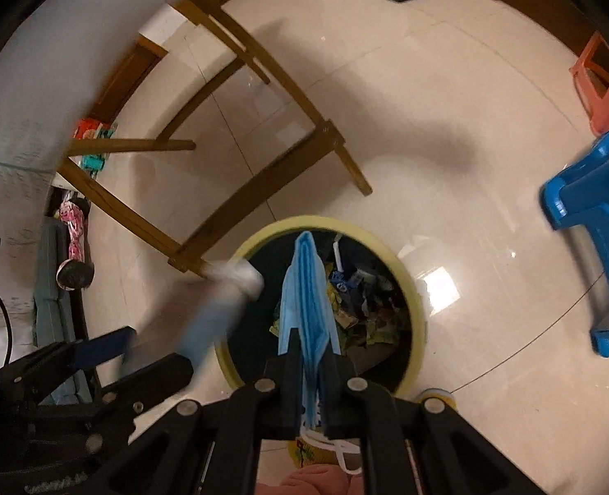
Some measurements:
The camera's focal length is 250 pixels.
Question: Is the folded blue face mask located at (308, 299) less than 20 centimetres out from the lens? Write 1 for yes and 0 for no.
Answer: 1

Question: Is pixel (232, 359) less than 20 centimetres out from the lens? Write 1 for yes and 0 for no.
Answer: 0

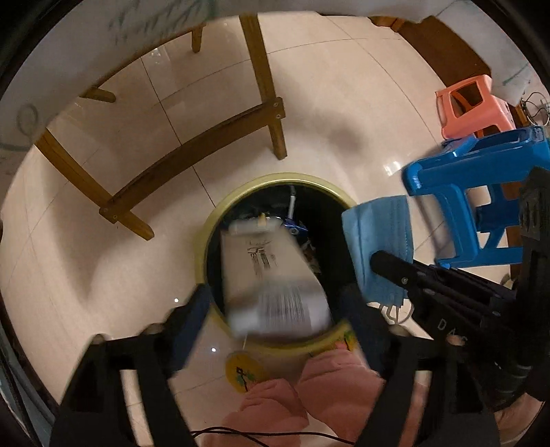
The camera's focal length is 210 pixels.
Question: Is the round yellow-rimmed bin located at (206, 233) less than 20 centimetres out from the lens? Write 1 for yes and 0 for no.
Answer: 0

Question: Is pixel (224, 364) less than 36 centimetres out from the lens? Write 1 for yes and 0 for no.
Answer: 0

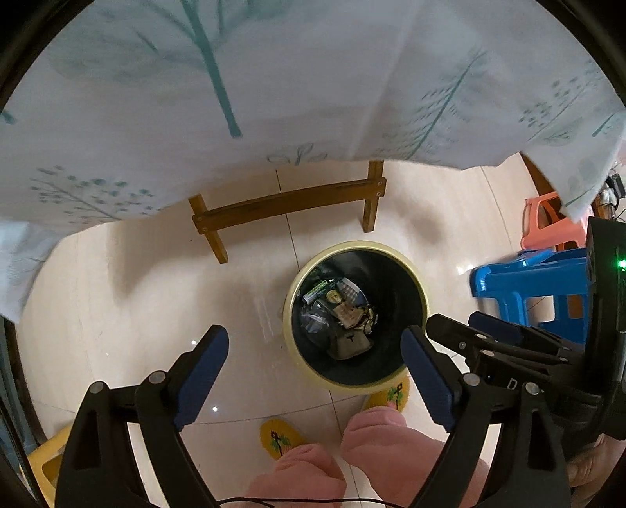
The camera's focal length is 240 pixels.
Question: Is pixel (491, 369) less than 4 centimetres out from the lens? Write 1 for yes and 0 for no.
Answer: 0

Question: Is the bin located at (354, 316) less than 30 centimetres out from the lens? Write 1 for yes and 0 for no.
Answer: 0

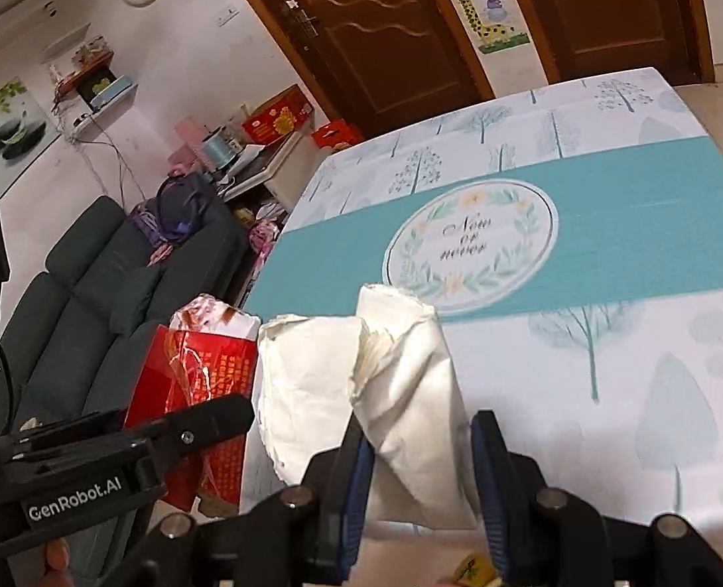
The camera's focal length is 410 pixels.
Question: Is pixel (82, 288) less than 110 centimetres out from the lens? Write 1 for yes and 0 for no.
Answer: 0

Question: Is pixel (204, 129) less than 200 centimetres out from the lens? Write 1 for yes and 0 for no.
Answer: 0

